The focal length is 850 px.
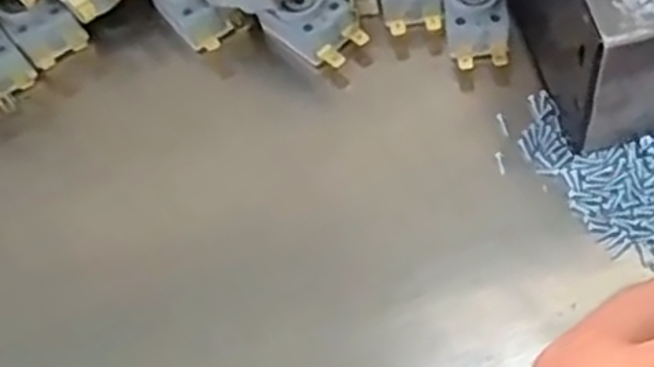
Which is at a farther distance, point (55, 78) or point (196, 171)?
point (196, 171)

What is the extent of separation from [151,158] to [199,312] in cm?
9.6

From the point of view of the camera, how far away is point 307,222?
576 mm

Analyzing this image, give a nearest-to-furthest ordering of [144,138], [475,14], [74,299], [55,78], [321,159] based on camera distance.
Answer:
[475,14] < [55,78] < [74,299] < [144,138] < [321,159]

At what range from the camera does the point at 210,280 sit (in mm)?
536

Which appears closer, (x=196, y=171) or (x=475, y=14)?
(x=475, y=14)

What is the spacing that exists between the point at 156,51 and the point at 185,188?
0.130 metres

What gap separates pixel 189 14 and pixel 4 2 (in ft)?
0.249

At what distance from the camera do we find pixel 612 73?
28.0 centimetres

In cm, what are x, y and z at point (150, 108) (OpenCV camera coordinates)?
(-10.0, -4.3, 52.9)

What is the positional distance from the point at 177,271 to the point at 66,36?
175mm

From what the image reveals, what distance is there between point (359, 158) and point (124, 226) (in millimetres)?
165

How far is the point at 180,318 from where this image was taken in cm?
51.8

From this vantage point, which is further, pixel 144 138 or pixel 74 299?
pixel 144 138

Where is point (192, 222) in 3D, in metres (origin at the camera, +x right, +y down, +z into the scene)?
(-0.078, 0.024, 0.536)

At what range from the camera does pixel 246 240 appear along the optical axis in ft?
1.820

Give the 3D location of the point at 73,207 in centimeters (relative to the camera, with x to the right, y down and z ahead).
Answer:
(-13.2, 1.4, 48.8)

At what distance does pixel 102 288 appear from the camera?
489mm

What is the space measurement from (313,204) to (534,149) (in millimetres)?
256

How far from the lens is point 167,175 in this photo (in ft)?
1.740

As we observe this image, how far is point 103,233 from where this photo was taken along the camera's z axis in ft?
1.636

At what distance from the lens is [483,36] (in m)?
0.354

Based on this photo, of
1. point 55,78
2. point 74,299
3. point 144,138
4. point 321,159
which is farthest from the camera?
point 321,159
